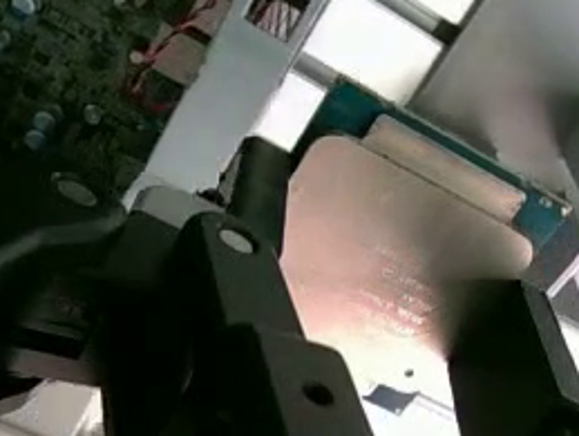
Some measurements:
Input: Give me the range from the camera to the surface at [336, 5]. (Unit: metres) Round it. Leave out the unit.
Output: 0.35
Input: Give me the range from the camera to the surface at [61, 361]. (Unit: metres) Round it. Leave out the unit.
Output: 0.10
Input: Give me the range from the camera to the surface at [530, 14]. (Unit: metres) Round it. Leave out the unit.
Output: 0.34
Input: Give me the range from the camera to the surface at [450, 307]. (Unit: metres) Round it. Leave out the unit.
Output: 0.15
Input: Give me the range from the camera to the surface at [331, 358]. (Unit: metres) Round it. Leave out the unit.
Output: 0.09
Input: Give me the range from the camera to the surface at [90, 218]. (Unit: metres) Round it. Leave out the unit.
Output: 0.10
